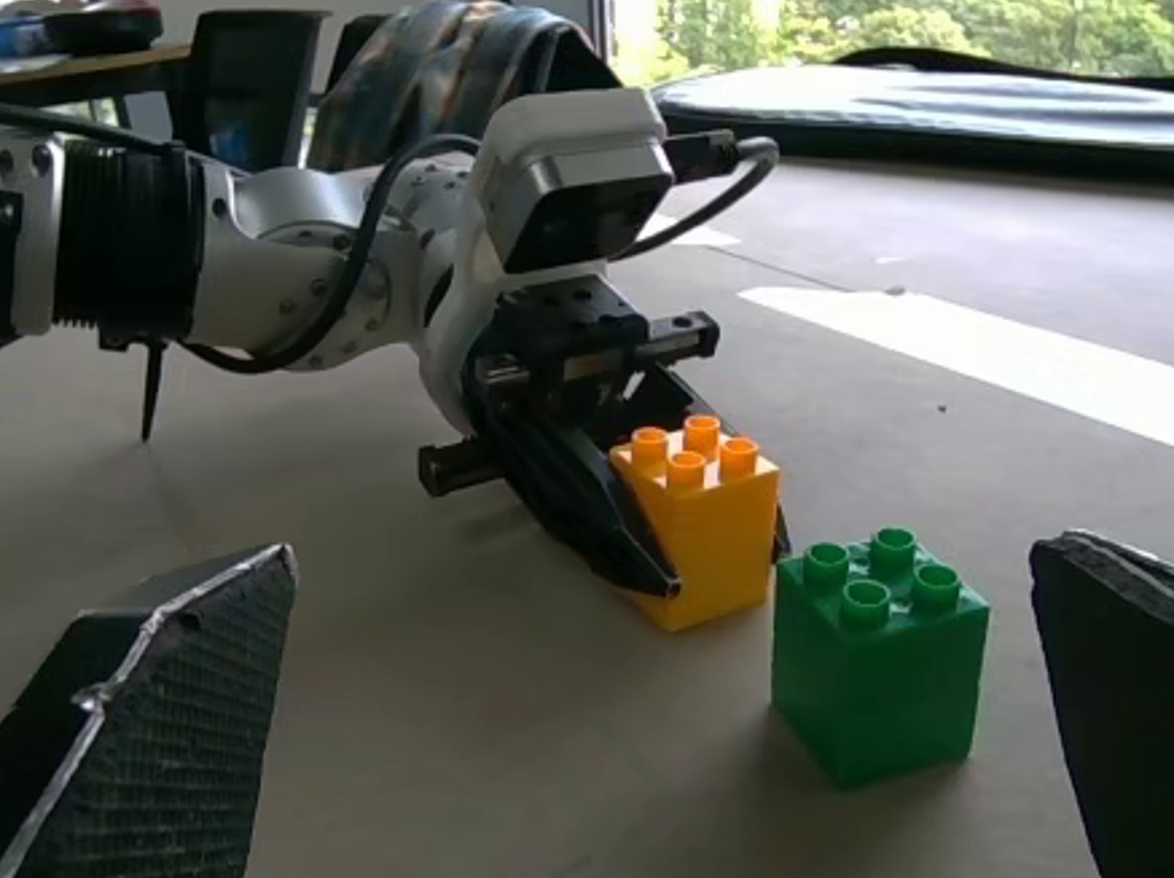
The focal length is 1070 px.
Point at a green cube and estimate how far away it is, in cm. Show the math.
Position in the image: (879, 629)
Edges: (879, 532), (879, 777)
Size in the image = 777 - 532 = 245 px
Actual size ≈ 4.9 cm
Depth = focal length × actual size / size in the image = 1070 × 4.9 / 245 = 21.4 cm
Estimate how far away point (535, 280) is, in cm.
31.0
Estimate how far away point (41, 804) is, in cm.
6.2
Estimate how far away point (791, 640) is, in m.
0.224
